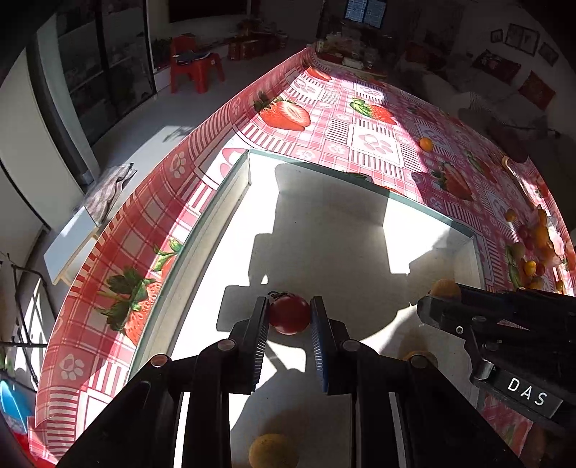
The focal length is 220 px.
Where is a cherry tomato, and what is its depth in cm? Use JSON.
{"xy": [289, 314], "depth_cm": 11.2}
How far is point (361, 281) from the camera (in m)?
0.146
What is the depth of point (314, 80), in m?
0.336
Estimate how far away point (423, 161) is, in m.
0.249
